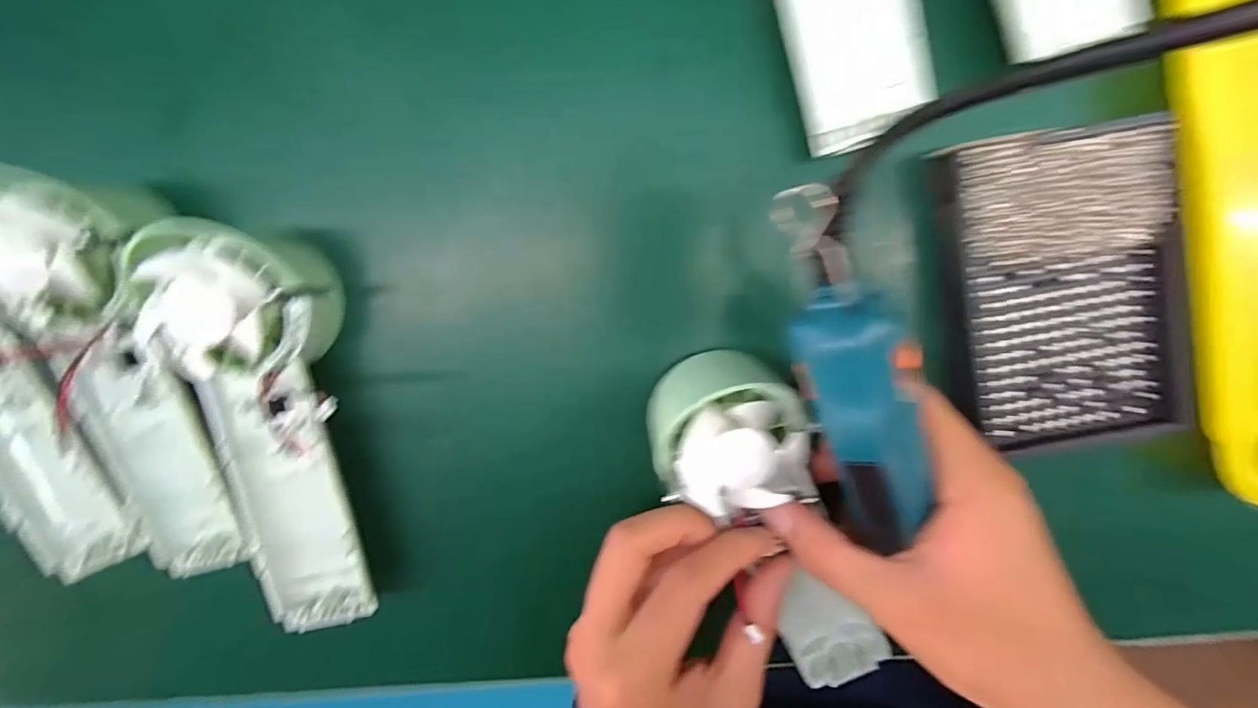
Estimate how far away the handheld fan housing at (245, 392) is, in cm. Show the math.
Edges: (216, 222), (310, 632)
Real span ≈ 18.1 cm
Apparent span = √((310 - 216)² + (632 - 222)²) = 421 px
Focal length ≈ 560 px
Depth = focal length · real span / apparent span = 560 · 18.1 / 421 = 24.1 cm
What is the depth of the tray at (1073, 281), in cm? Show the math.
Edges: (1047, 129), (1089, 436)
Real span ≈ 13.4 cm
Apparent span = √((1089 - 1047)² + (436 - 129)²) = 310 px
Depth = focal length · real span / apparent span = 560 · 13.4 / 310 = 24.2 cm
